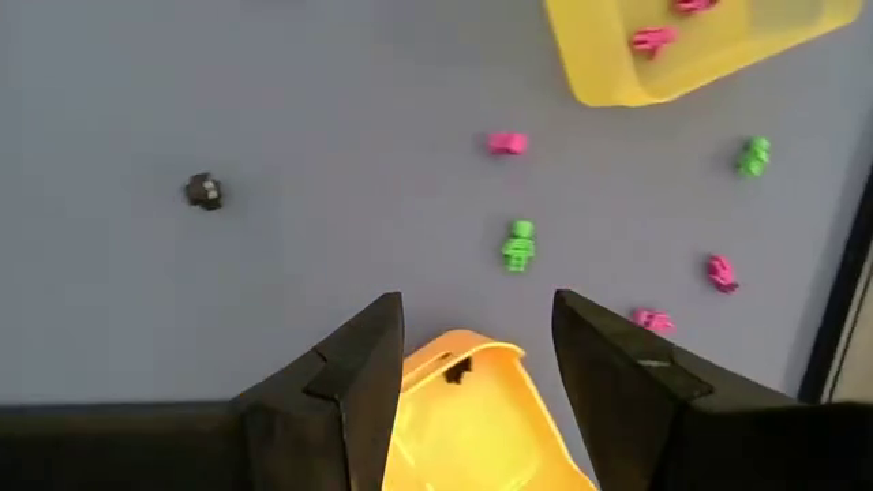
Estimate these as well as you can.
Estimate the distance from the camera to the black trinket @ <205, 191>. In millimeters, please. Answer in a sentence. It's roughly 231 mm from the lens.
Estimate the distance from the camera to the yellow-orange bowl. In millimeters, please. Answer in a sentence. It's roughly 308 mm from the lens.
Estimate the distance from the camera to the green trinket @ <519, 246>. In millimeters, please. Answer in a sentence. It's roughly 295 mm from the lens.
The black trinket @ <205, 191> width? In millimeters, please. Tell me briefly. Around 18 mm, I'd say.
